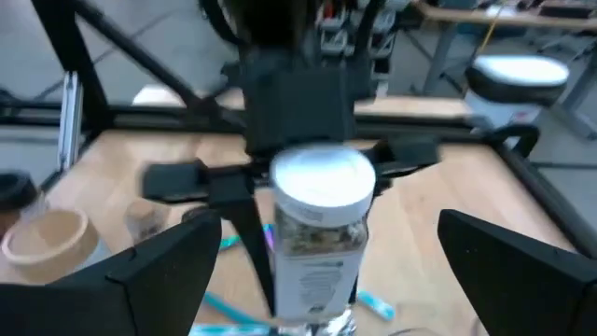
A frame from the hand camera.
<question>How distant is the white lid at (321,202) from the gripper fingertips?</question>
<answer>0.013 meters</answer>
